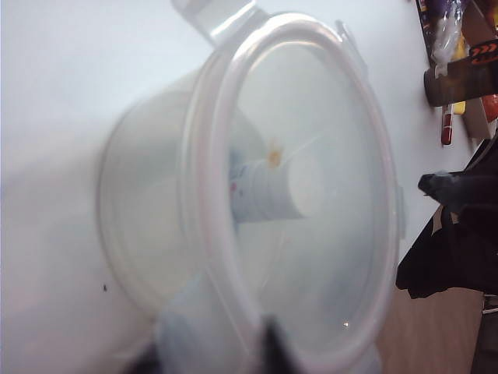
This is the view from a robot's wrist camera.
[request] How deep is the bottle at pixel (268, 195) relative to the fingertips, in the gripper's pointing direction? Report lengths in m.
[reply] 0.084 m
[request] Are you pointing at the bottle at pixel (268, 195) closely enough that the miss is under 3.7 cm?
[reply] Yes
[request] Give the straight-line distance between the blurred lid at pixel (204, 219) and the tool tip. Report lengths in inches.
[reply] 1.2 in
